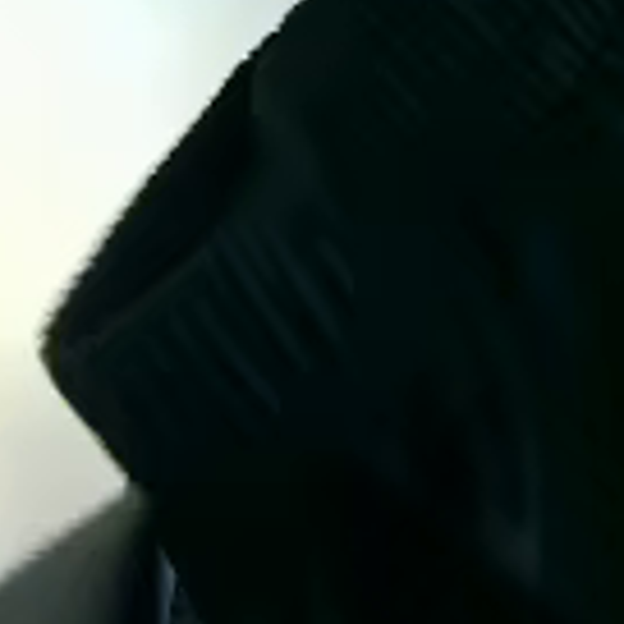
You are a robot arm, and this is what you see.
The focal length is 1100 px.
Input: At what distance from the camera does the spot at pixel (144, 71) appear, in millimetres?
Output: 179 millimetres
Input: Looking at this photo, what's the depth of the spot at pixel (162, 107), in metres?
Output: 0.182 metres
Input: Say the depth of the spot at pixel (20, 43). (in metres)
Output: 0.168 metres
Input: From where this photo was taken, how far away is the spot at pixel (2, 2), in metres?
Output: 0.165 metres
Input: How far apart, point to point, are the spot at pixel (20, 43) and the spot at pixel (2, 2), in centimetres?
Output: 0.7 centimetres
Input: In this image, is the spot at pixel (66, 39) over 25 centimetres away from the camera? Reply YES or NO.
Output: NO
